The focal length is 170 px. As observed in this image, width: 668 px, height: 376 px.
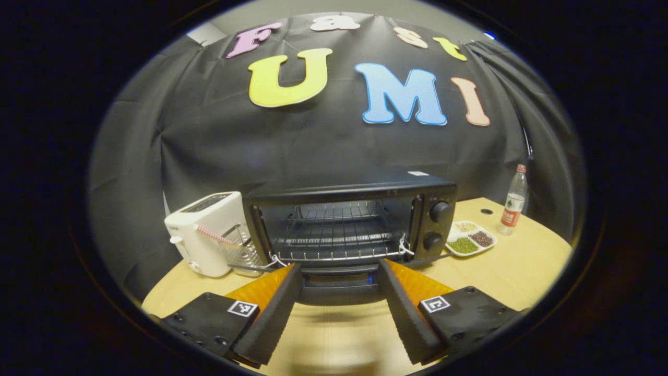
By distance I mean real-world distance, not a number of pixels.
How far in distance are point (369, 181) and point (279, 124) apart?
434mm

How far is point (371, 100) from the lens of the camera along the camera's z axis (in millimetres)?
518

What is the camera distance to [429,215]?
9.32 inches

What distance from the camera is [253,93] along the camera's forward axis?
1.575 feet

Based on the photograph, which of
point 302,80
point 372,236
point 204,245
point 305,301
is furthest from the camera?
point 302,80

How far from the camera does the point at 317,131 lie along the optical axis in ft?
1.77

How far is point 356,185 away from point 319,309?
248 millimetres

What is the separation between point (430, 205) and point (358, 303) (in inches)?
7.64

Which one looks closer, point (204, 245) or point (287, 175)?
point (204, 245)

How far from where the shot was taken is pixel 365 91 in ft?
1.67

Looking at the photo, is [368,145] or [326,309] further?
[368,145]

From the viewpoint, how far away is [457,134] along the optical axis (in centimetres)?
53.6

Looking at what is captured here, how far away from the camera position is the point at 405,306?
66 mm

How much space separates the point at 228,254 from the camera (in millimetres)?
295

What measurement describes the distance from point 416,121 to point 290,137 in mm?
473

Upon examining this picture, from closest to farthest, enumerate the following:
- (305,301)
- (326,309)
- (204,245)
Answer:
(305,301) < (326,309) < (204,245)

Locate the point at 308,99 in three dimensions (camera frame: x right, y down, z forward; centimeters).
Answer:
(-9.3, -37.1, 50.7)

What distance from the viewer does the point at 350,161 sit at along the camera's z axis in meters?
0.57

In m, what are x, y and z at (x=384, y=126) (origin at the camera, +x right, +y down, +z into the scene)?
(0.180, -0.266, 0.540)

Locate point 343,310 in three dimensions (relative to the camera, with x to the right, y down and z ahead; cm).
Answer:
(1.5, 22.7, 21.1)

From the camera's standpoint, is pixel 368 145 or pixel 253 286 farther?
pixel 368 145

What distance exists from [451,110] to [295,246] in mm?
833

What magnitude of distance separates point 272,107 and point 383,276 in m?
0.63
